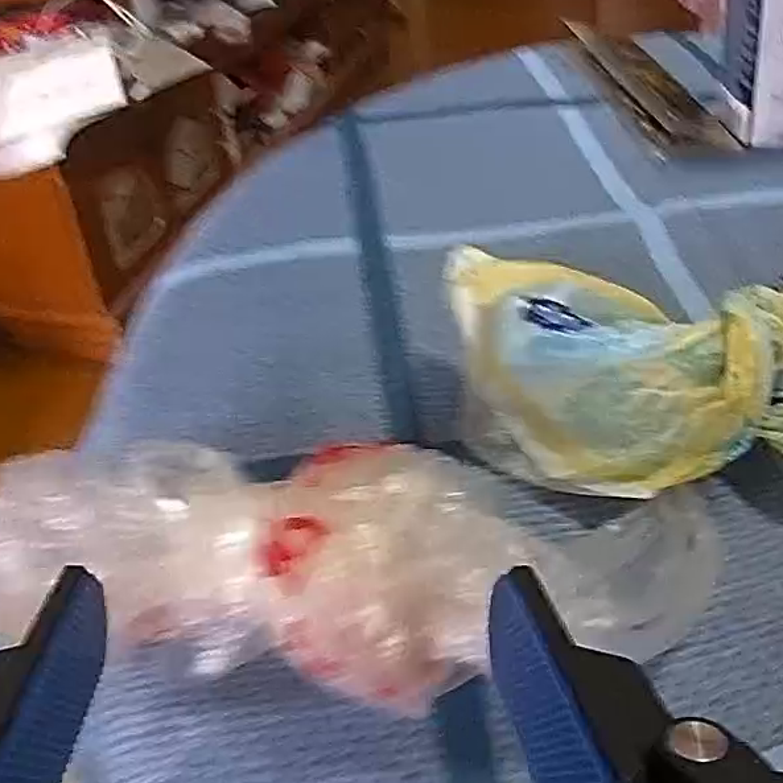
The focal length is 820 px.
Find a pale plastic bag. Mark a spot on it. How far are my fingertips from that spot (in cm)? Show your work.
Where the fingertips would meet: at (296, 595), depth ≈ 13.1 cm
Pale plastic bag: at (363, 564), depth ≈ 13.5 cm
Ahead = object depth - fingertip depth = 13.5 - 13.1 = 0.4 cm
Right of the fingertips ≈ 1.1 cm
Down from the fingertips ≈ -0.4 cm
Total distance = √(ahead² + right² + down²) = √(0.4² + 1.1² + (-0.4)²) = 1.2 cm
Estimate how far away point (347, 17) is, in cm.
189.6
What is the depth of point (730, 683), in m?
0.149
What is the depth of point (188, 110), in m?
1.309
